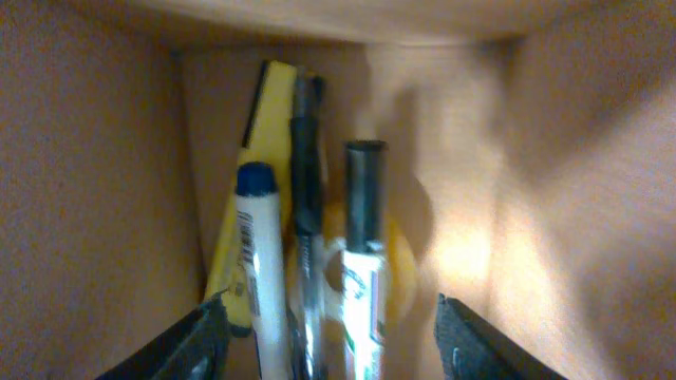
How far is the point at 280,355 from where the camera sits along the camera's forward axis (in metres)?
0.138

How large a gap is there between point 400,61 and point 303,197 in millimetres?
65

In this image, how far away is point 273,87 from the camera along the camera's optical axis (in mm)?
129

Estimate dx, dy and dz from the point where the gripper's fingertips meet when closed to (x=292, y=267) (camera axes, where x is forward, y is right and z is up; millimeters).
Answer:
(47, -18, 2)

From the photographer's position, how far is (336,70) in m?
0.135

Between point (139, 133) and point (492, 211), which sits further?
point (492, 211)

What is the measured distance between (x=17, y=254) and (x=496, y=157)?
0.158m

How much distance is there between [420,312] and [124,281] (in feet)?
0.404

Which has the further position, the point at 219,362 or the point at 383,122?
the point at 383,122

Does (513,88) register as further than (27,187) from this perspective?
Yes

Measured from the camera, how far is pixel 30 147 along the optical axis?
8.3cm

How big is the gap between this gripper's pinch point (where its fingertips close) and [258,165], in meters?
0.061

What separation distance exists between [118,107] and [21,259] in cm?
5.4

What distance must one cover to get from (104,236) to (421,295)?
0.128 metres

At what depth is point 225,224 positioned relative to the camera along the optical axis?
144 millimetres

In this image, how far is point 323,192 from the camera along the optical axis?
0.139m

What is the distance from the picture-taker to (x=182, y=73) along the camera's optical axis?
13.8 cm

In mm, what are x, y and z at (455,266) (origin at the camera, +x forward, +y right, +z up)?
(154, 55, -35)

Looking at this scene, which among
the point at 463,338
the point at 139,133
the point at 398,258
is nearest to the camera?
the point at 463,338

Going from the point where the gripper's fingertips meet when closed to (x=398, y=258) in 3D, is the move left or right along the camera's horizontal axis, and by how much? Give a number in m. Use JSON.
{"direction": "right", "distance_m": 0.027}

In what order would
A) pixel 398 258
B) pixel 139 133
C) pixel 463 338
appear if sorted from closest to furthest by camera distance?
pixel 463 338 → pixel 139 133 → pixel 398 258

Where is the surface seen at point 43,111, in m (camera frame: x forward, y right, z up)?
(0.087, -0.075, 0.020)

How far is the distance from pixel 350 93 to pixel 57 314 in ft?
0.383

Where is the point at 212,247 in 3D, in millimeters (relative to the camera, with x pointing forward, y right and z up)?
(153, -55, -26)

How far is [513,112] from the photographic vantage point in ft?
0.445

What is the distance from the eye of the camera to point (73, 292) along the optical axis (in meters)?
0.094

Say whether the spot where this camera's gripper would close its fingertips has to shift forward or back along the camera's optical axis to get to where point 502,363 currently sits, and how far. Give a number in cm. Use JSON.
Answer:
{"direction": "back", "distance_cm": 3.4}
